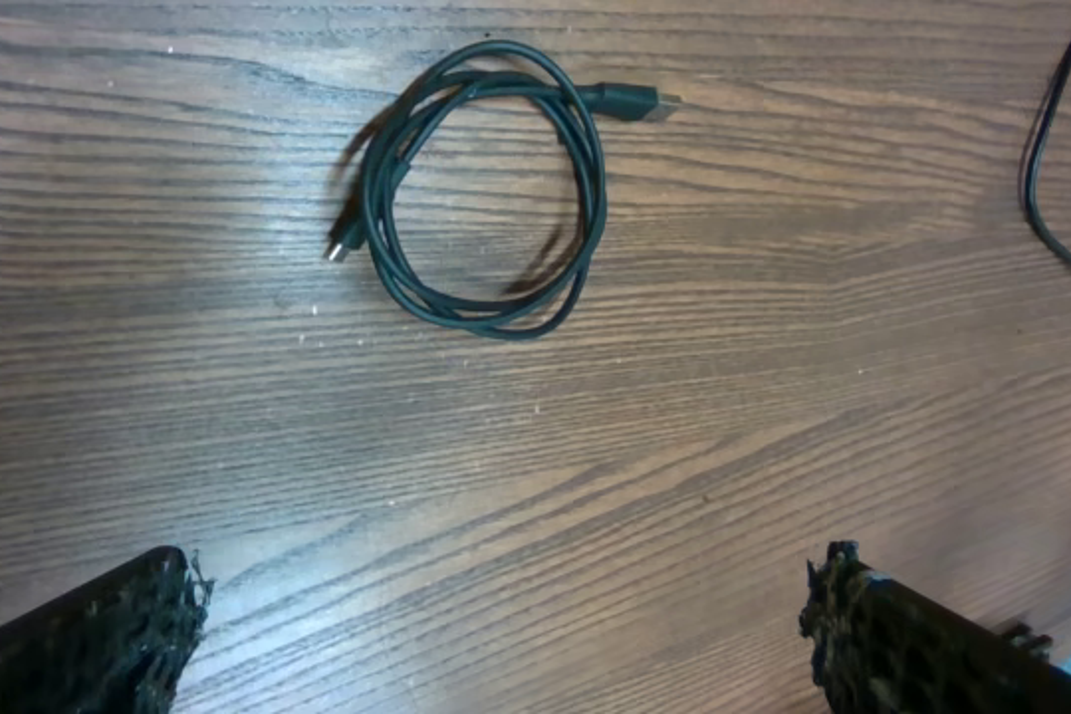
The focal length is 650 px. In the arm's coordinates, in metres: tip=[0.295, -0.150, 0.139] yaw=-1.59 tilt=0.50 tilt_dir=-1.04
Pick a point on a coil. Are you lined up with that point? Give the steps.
Coil: at (478, 199)
Going straight down, the gripper lands at: (331, 372)
Error right in the image ≈ 0.055 m
Error up in the image ≈ 0.062 m
Image right, in the arm's axes = (cos(yaw), sin(yaw)) = (cos(-1.59), sin(-1.59)) = (-0.019, -1.000)
Image up, in the arm's axes = (-sin(yaw), cos(yaw)) = (1.000, -0.019)
Move = error right * image right + error up * image up = 0.055 * (-0.019, -1.000) + 0.062 * (1.000, -0.019) = (0.061, -0.056) m
Goal = tip + move = (0.295, -0.150) + (0.061, -0.056) = (0.356, -0.206) m
Distance to move = sqrt(0.061^2 + (-0.056)^2) = 0.083 m
Lined up (within 0.02 m)? 0.083 >= 0.02, so no
